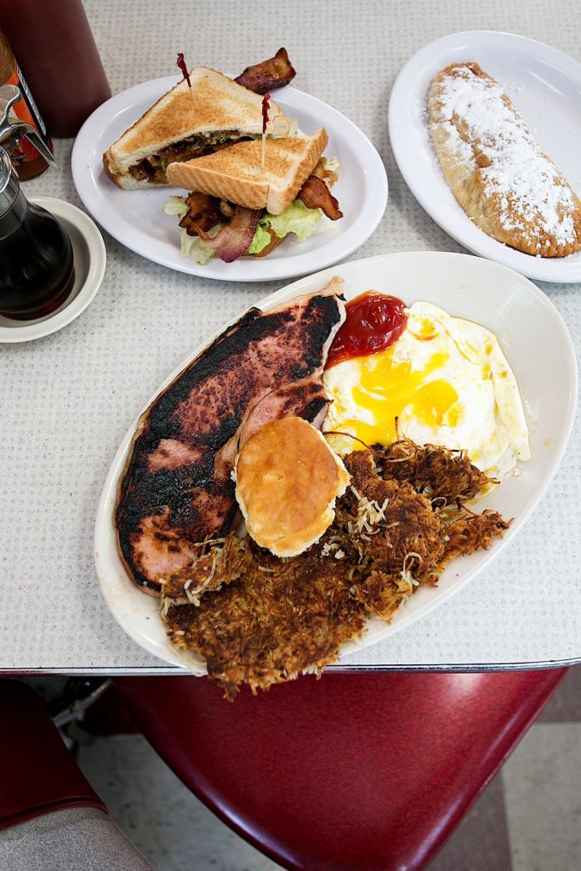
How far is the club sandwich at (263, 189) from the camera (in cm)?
49.7
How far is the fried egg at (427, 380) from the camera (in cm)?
46.2
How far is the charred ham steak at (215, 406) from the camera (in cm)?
43.6
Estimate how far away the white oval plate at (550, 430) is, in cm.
45.5
